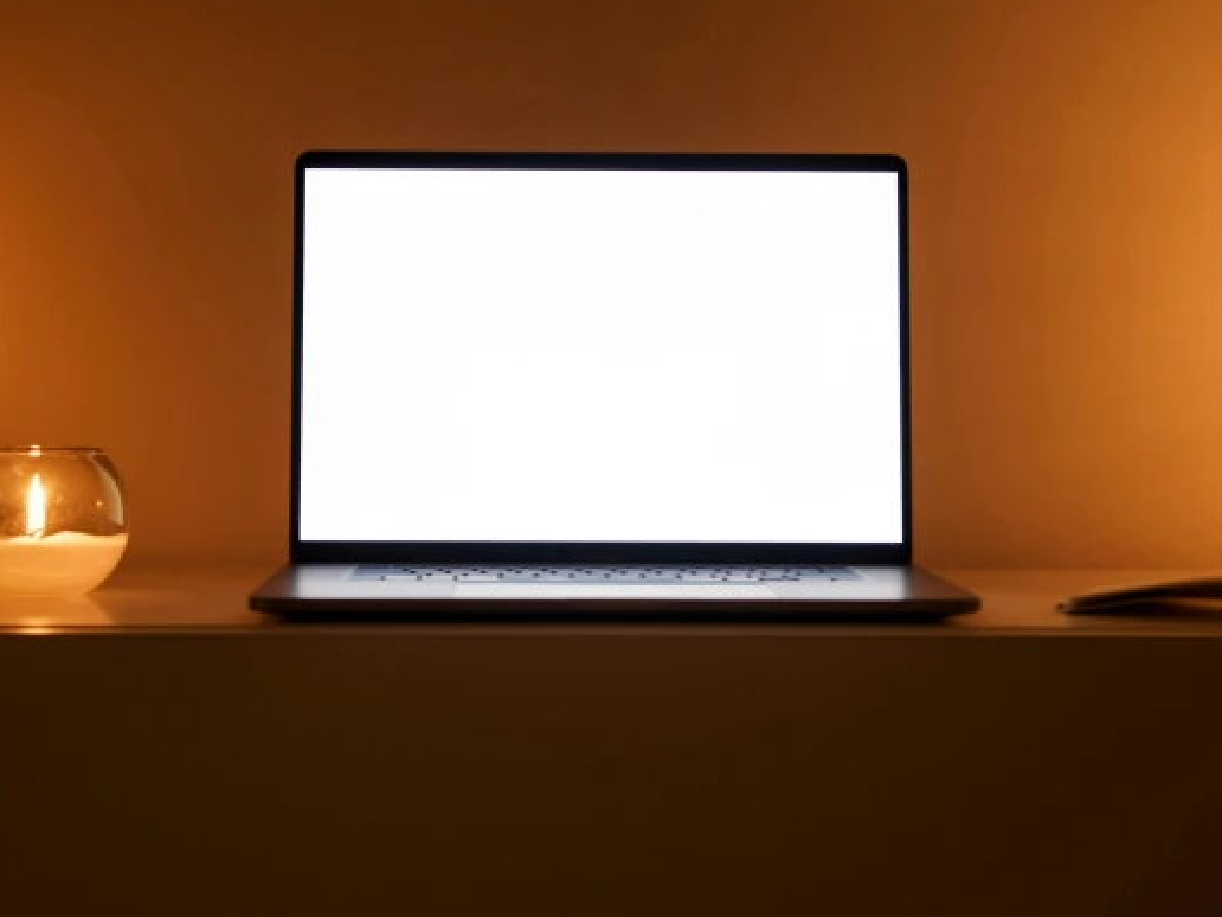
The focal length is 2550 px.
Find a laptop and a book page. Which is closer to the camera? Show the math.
Laptop: pixel (597, 387), depth ≈ 147.6 cm
Book page: pixel (1220, 588), depth ≈ 133.8 cm
Depths: 133.8 < 147.6
Closer to the camera: book page
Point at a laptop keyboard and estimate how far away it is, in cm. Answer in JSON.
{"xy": [612, 572], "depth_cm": 144.0}
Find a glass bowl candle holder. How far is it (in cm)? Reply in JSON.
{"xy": [34, 520], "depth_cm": 141.7}
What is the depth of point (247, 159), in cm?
162.2
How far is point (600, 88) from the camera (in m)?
1.623
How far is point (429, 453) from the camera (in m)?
1.470
